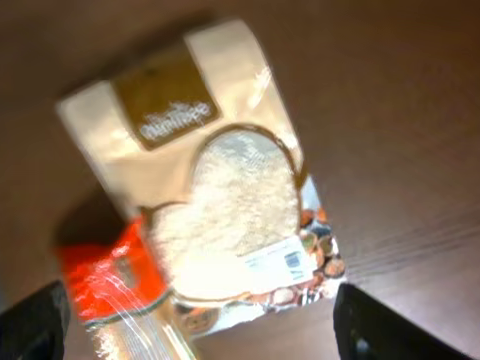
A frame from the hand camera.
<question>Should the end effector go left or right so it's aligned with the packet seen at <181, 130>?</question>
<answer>Going by the photo, left.</answer>
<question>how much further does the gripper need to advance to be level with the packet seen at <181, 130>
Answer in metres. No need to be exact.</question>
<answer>0.17 metres more.</answer>
